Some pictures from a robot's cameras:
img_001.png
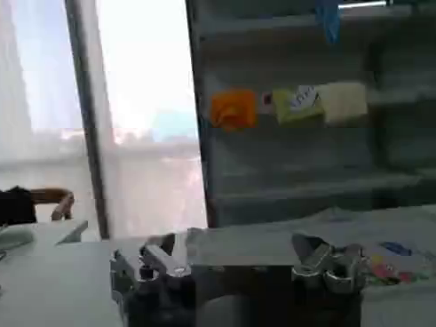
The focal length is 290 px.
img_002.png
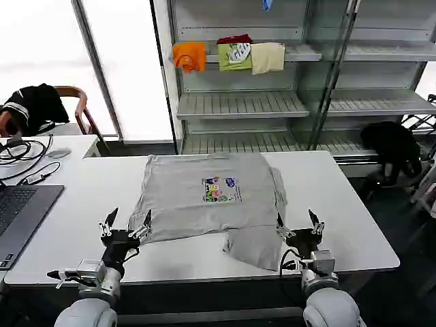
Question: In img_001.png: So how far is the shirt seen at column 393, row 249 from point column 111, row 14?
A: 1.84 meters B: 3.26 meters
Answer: A

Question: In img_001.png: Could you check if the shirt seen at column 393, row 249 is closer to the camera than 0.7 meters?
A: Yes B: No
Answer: A

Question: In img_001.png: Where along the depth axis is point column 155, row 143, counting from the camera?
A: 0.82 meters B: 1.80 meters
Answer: B

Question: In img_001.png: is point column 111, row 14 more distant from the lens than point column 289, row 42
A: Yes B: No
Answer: A

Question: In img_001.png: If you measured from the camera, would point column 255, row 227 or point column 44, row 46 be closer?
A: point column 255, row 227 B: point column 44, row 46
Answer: A

